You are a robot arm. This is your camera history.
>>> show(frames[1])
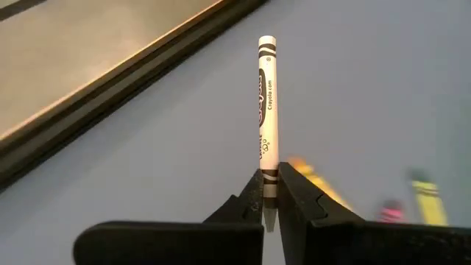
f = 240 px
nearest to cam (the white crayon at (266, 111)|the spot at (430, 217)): the white crayon at (266, 111)
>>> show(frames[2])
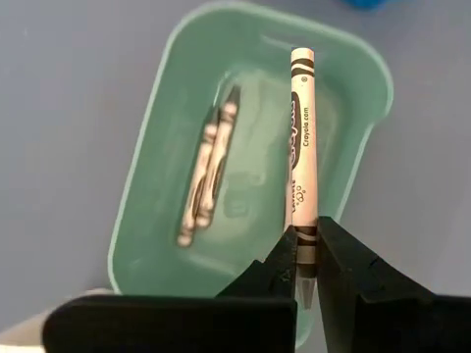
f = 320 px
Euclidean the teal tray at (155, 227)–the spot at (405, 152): 16 cm
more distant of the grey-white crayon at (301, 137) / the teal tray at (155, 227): the teal tray
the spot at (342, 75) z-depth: 16 cm
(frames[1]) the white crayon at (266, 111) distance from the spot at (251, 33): 17 cm
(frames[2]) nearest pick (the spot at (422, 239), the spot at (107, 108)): the spot at (422, 239)
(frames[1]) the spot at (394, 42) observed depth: 28 cm
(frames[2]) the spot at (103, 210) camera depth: 22 cm
